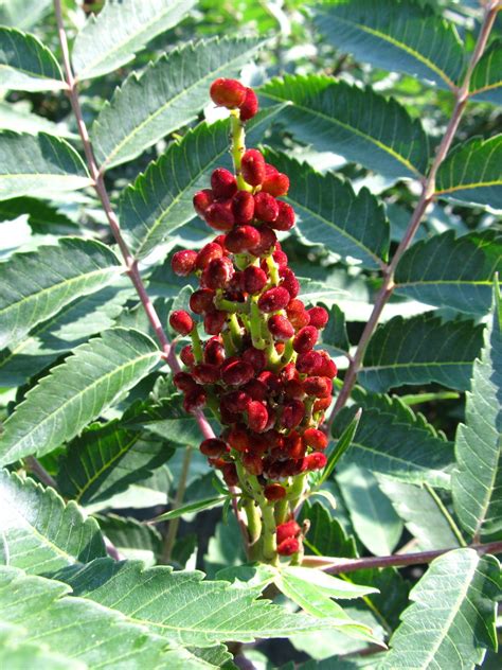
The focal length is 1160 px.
[INFO] the red berry cluster width estimate: 3 centimetres
[INFO] the dark green leaf at (x=164, y=97) width, estimated: 2 centimetres
[INFO] the red berry cluster span: 11 centimetres
